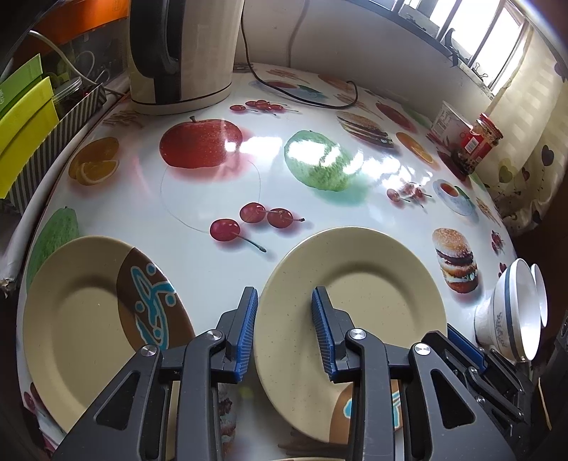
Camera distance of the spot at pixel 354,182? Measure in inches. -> 8.0 in
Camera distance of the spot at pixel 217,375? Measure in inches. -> 2.5 in
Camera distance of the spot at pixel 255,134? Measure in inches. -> 8.1 in
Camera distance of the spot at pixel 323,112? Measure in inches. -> 10.5 in
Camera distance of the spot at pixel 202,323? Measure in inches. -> 4.6 in
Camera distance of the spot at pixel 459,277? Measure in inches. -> 7.1 in
